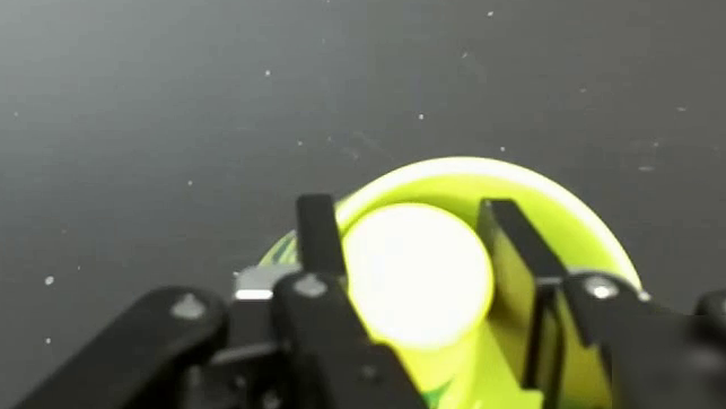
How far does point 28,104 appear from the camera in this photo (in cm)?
26.1

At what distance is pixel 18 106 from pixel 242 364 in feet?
0.59

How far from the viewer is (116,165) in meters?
0.27

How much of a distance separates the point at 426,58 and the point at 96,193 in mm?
128

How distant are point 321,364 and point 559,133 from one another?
0.767 ft

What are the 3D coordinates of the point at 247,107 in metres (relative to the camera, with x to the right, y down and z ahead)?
(-0.040, -0.034, 0.283)

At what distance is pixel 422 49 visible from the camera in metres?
0.30

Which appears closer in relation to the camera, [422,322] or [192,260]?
[422,322]

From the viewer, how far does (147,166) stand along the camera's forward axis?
270 mm

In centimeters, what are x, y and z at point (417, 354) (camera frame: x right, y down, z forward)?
(0.9, 2.6, 14.9)

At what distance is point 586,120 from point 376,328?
0.20 meters

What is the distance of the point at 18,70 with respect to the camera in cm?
26.2

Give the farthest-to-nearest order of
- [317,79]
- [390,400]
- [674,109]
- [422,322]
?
[674,109] > [317,79] > [422,322] > [390,400]

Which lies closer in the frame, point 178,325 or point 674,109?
point 178,325

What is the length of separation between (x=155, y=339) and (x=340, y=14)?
0.21 m

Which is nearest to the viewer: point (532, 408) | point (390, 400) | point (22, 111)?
point (390, 400)

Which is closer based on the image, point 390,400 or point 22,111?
point 390,400

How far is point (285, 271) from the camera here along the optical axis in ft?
0.48

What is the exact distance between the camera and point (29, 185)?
25.8 centimetres

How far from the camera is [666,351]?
10.9 centimetres

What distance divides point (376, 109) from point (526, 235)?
15.0 cm

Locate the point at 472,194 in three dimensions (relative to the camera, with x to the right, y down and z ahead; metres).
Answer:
(0.024, -0.002, 0.188)

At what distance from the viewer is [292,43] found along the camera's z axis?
291mm
